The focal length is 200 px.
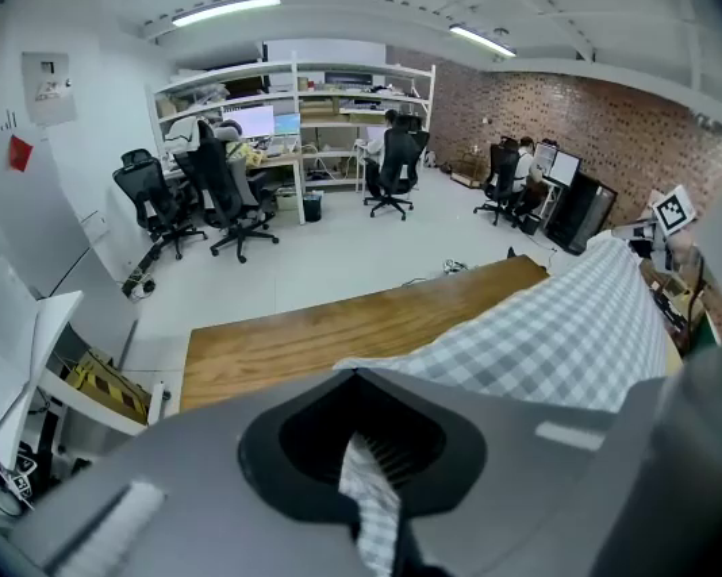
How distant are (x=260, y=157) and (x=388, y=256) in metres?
1.38

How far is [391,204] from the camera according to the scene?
228.7 cm

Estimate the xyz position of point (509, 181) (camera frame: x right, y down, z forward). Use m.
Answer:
(1.741, -1.195, 1.913)

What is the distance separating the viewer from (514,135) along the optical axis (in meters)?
2.34

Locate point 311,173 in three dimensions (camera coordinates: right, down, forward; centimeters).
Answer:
(-72.1, -168.1, 268.7)

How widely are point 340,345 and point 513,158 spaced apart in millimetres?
2687

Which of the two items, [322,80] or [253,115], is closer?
[253,115]

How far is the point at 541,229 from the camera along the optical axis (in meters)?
2.35

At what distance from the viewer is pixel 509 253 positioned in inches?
50.05

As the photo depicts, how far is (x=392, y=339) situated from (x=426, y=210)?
243.2 cm

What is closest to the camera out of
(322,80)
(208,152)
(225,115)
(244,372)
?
(244,372)

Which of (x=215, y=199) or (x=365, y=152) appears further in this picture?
(x=365, y=152)

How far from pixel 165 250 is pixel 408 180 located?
270.2cm

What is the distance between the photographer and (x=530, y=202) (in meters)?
2.11

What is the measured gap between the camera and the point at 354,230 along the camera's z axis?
77.98 inches

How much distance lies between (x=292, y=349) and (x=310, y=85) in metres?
2.89

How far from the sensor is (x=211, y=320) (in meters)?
1.16

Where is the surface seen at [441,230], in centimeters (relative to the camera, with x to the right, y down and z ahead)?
(87.0, -61.3, 208.3)

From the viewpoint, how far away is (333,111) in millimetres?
1977

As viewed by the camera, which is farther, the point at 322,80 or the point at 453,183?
the point at 322,80

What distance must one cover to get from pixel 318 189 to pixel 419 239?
1751mm

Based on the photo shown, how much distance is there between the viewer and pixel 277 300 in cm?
132.3

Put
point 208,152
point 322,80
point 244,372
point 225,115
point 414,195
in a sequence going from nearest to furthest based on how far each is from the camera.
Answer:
1. point 244,372
2. point 208,152
3. point 225,115
4. point 414,195
5. point 322,80
